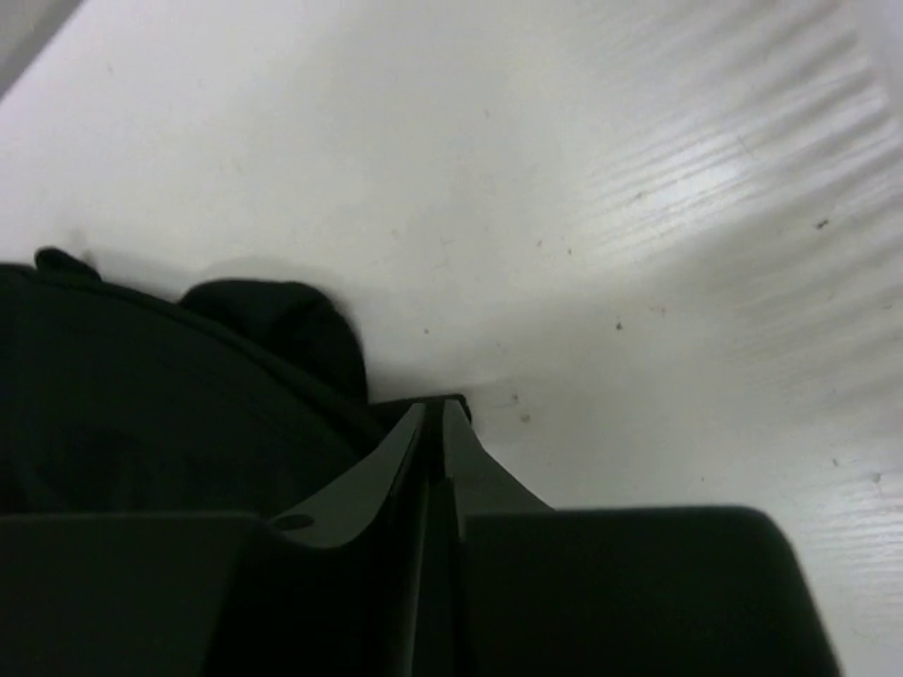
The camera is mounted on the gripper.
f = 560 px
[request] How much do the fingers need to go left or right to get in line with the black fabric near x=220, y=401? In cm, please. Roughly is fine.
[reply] 10 cm left.
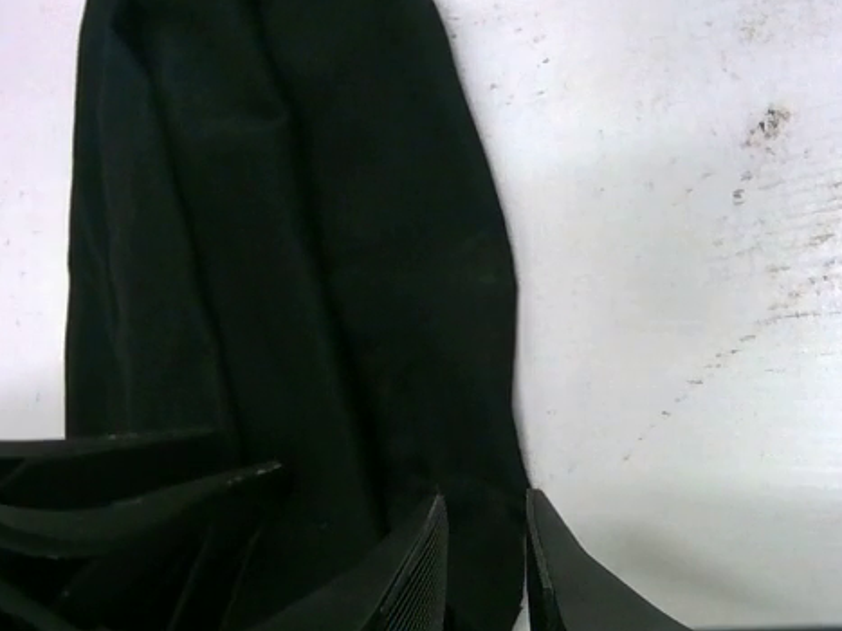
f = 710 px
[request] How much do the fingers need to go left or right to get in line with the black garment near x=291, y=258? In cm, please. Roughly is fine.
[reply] 7 cm left.
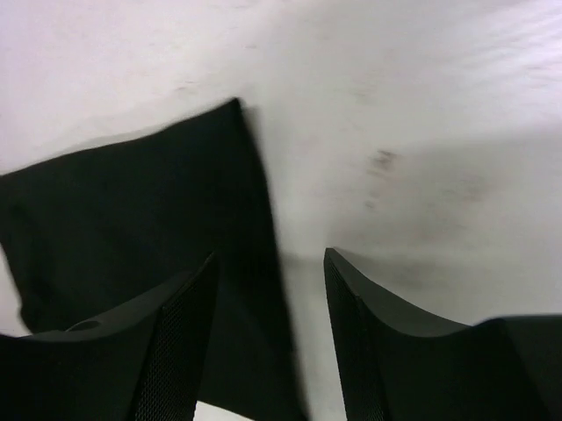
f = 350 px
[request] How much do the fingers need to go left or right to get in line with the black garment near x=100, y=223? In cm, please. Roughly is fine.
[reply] 13 cm left.
